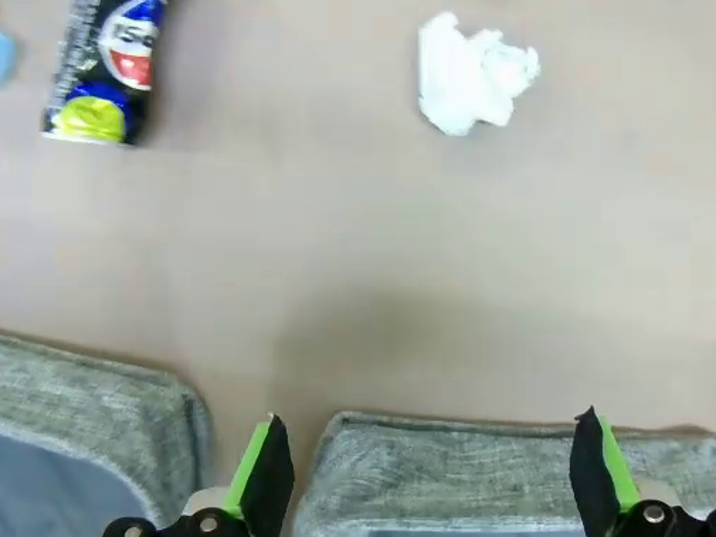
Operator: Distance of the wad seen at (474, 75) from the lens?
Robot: 8.7 in
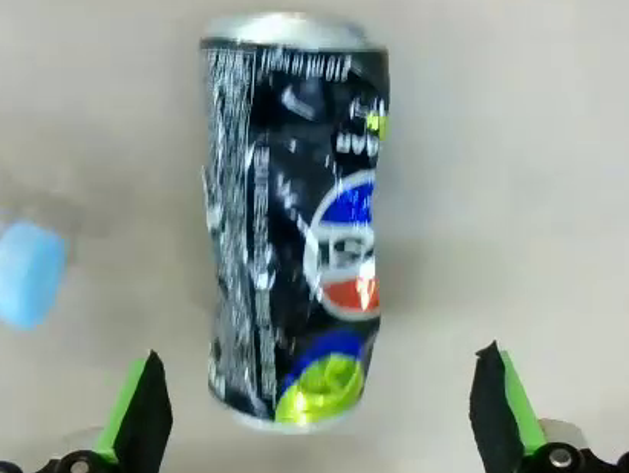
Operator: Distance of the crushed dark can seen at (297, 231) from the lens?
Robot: 5.6 in
